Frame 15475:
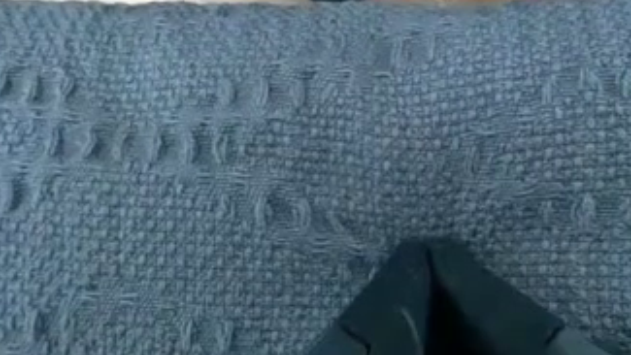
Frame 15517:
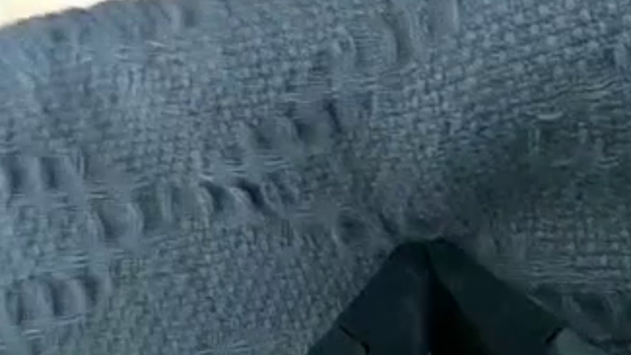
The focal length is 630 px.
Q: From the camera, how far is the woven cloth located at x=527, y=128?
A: 97 millimeters
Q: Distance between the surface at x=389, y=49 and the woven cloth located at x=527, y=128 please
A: 26 millimeters
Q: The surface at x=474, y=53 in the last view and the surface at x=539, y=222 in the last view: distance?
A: 29 millimeters
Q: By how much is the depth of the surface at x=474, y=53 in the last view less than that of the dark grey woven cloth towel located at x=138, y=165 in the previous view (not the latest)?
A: 21 millimeters
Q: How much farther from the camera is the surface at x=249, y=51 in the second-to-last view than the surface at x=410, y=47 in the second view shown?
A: 25 millimeters
